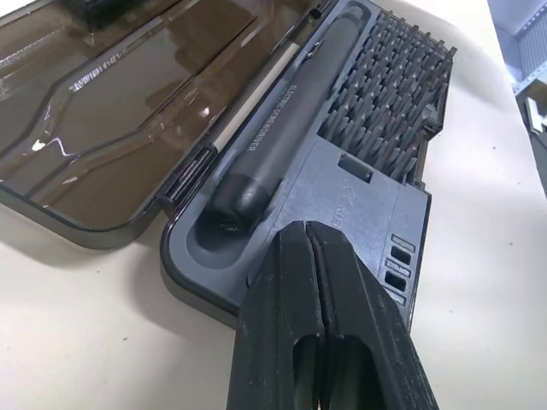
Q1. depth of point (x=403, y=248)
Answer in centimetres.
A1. roughly 12 cm

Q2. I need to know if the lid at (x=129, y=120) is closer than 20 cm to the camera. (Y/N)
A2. Y

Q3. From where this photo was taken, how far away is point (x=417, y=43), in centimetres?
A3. roughly 19 cm

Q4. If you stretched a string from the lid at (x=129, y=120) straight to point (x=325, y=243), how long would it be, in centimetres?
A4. roughly 8 cm

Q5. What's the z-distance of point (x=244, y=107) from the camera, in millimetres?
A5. roughly 129 mm

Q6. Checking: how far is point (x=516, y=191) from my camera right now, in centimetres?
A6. roughly 19 cm

